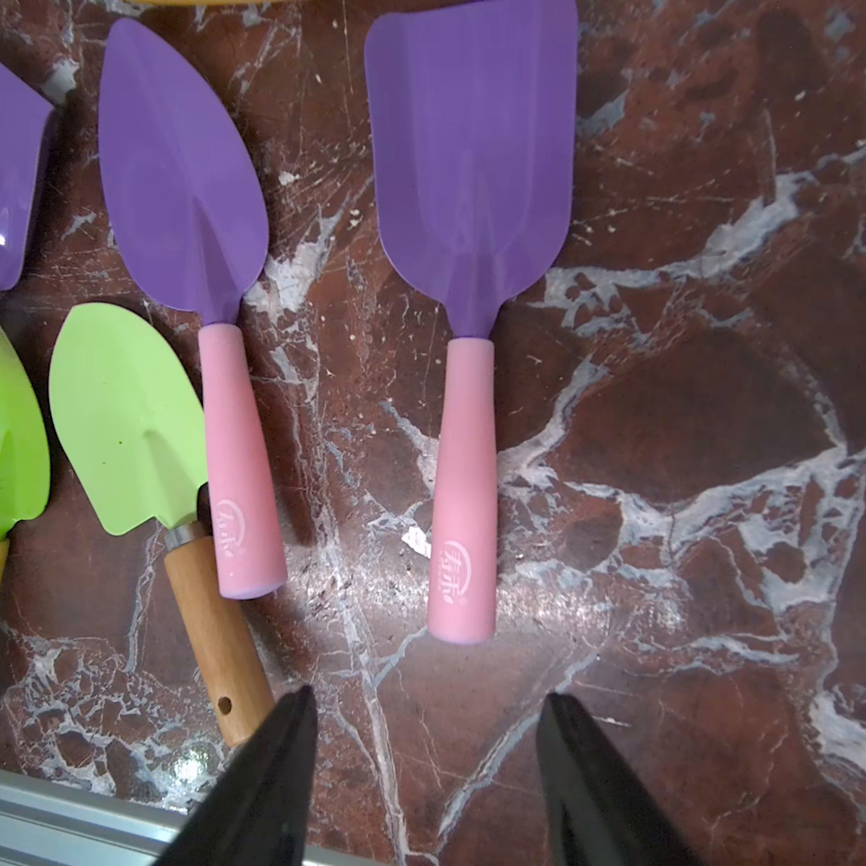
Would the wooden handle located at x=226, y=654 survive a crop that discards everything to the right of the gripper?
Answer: yes
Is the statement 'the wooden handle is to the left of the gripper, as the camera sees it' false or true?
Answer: true
